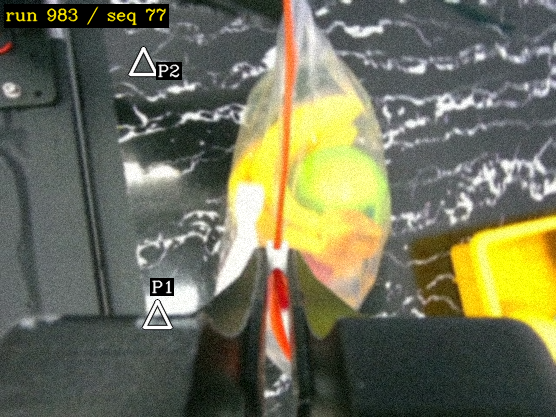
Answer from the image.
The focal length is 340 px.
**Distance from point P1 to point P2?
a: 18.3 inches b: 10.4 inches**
b

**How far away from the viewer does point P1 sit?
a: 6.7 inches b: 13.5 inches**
b

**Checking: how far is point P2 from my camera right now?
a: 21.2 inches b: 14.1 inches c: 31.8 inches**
b

